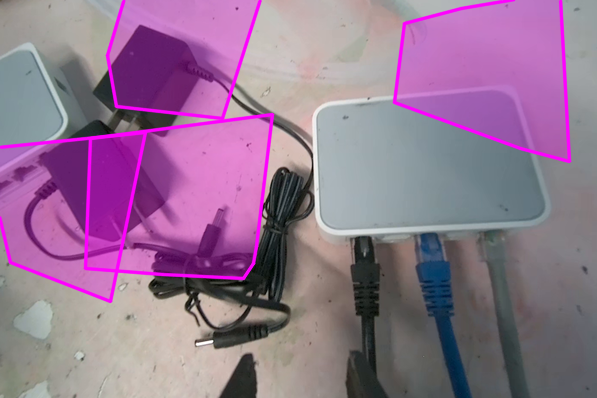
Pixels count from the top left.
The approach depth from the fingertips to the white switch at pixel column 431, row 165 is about 73 mm.
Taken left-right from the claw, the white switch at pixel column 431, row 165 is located 68 mm to the right.
